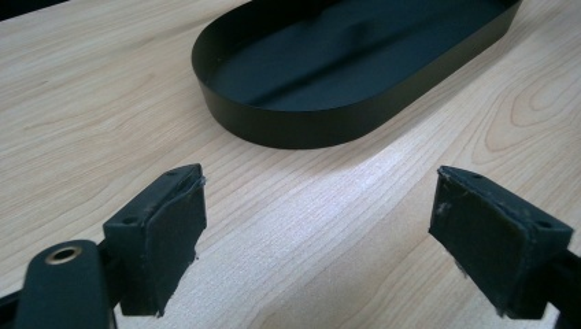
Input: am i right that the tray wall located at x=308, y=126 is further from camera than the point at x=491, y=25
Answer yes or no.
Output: no
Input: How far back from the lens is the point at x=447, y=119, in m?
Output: The camera is 0.187 m from the point at x=447, y=119.
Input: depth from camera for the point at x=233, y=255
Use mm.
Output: Depth: 142 mm.
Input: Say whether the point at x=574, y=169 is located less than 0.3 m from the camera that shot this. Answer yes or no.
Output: yes
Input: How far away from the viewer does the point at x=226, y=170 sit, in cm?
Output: It's roughly 17.5 cm from the lens.
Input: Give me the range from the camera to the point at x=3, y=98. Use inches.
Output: 9.5 in.
